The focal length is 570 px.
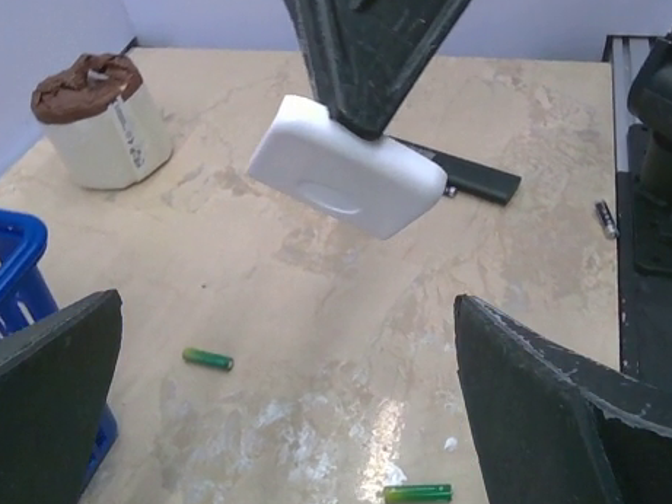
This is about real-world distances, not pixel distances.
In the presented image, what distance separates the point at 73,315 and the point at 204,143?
58.5 centimetres

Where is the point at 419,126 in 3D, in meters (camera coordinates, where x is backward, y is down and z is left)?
(-0.651, -0.146, -0.095)

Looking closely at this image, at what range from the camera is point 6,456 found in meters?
0.093

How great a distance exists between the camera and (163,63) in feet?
2.761

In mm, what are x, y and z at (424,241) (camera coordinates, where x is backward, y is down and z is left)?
(-530, -11, -82)

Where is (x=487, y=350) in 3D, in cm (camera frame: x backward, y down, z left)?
(-12.4, 2.1, -3.2)

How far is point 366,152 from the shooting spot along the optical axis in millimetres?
142

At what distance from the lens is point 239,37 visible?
0.869 m

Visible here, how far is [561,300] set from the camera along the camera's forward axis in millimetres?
469

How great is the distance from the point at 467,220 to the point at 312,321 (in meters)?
0.178

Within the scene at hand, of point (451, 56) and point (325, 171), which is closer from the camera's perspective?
point (325, 171)

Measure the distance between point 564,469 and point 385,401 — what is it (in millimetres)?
349

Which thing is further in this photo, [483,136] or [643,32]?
[643,32]

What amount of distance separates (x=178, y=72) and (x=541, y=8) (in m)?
0.507

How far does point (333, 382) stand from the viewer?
0.444m

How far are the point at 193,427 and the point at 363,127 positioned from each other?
35.5 cm

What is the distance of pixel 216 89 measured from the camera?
0.768 metres

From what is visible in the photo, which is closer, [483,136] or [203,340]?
[203,340]

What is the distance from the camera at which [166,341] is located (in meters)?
0.489

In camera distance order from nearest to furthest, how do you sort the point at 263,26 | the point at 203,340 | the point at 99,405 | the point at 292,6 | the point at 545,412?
the point at 545,412 < the point at 99,405 < the point at 292,6 < the point at 203,340 < the point at 263,26

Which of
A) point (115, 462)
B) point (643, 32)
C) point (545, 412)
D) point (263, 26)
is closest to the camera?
point (545, 412)

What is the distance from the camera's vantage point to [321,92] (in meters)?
0.144

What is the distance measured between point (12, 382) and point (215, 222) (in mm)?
497
